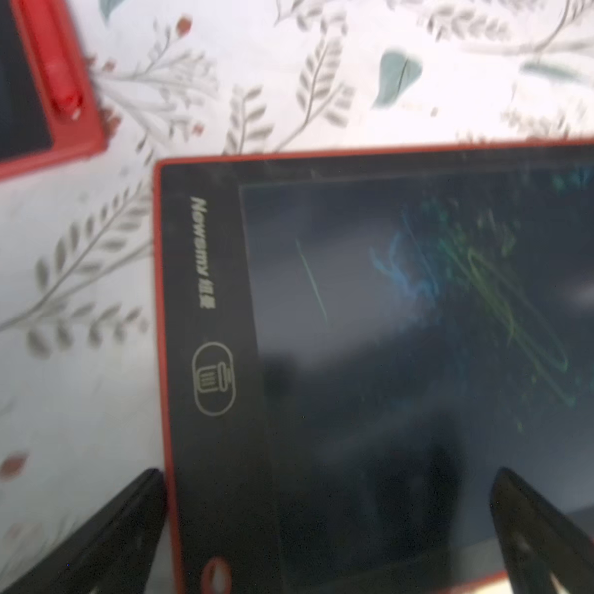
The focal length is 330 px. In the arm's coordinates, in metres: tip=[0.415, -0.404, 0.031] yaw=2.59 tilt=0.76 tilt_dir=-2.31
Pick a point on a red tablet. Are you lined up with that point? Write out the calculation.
Red tablet: pixel (443, 334)
Going straight down, the gripper lands at: (322, 476)
Gap right in the picture ≈ 0.044 m
Gap up in the picture ≈ 0.043 m
Picture right, in the arm's axes = (cos(yaw), sin(yaw)) = (cos(2.59), sin(2.59)) = (-0.852, 0.524)
Picture up, in the arm's axes = (-sin(yaw), cos(yaw)) = (-0.524, -0.852)
Move = gap right × picture right + gap up × picture up = 0.044 × (-0.852, 0.524) + 0.043 × (-0.524, -0.852) = (-0.060, -0.014) m
Target = tip + move = (0.415, -0.404) + (-0.060, -0.014) = (0.355, -0.418) m
Length of the move = √((-0.060)² + (-0.014)²) = 0.062 m
Lined up (within 0.02 m)? 0.062 ≥ 0.02, so no
